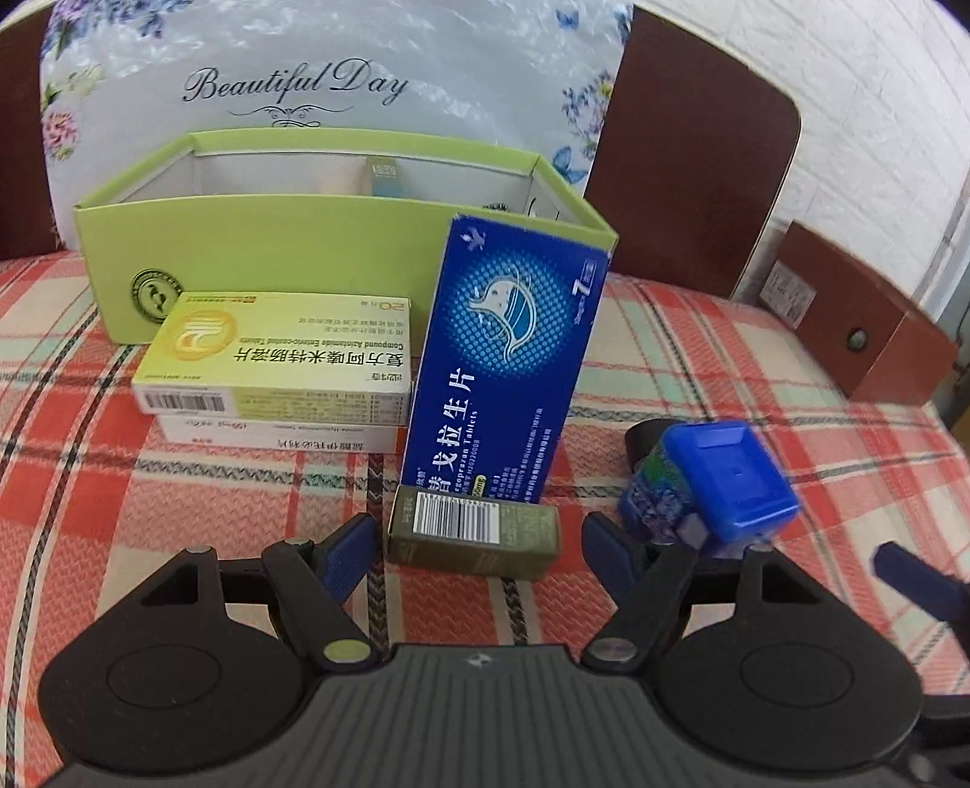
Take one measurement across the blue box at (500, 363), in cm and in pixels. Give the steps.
Actual span ≈ 5.5 cm
Opposite edges: (424, 346), (574, 381)
Span in the image = sqrt((574 - 424)^2 + (381 - 346)^2) = 154 px
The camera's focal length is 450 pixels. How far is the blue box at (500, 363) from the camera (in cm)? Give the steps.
Depth = focal length * actual span / span in the image = 450 * 5.5 / 154 = 16.1 cm
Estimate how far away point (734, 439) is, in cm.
17.3
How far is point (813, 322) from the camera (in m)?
0.368
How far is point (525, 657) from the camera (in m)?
0.059
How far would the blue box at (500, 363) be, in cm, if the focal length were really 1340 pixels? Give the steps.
Depth = focal length * actual span / span in the image = 1340 * 5.5 / 154 = 47.9 cm
